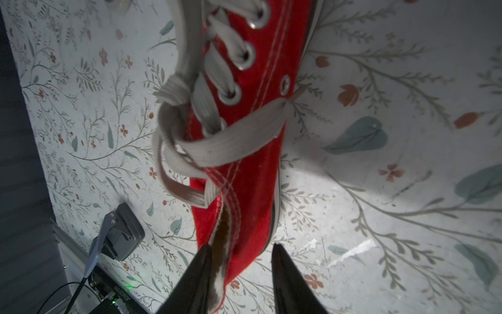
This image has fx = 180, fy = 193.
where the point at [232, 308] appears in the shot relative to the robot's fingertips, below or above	below
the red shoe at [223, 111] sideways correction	0.8 cm to the left
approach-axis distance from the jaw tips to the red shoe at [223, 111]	0.7 cm
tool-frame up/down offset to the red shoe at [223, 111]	7.1 cm up
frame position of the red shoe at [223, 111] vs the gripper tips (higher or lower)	higher
